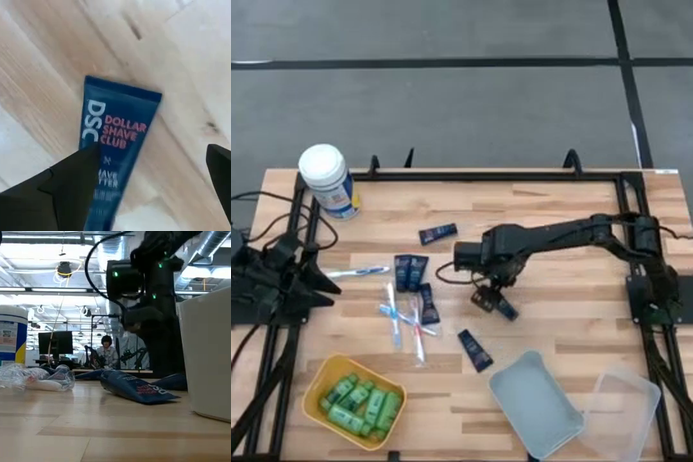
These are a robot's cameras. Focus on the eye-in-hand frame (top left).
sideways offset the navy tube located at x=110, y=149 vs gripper left 25mm
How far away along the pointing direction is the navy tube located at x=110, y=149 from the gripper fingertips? roughly 14mm
